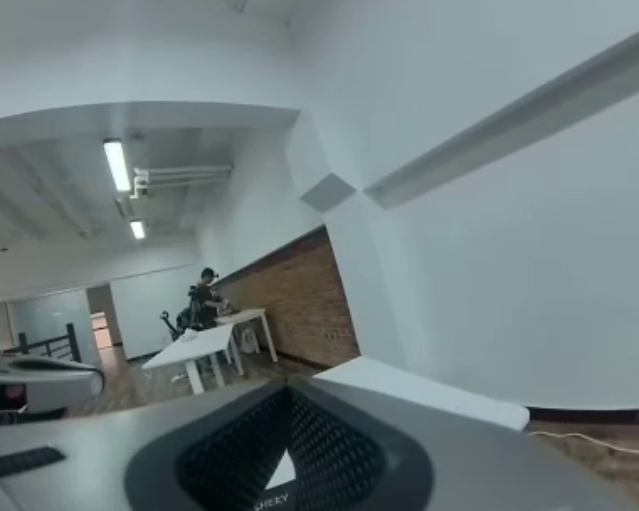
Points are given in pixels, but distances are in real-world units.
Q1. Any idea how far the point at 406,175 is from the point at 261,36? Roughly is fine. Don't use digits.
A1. five feet

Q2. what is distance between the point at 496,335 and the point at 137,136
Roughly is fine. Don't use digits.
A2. twelve feet

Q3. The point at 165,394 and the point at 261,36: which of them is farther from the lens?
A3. the point at 165,394

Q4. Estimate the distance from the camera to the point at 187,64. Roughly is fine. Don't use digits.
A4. four feet

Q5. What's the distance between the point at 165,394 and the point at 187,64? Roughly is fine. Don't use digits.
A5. eleven feet

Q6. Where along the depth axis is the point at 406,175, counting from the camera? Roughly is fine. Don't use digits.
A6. five feet

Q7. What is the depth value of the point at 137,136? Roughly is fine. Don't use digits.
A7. eight feet

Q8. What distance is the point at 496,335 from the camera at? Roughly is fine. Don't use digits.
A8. four feet

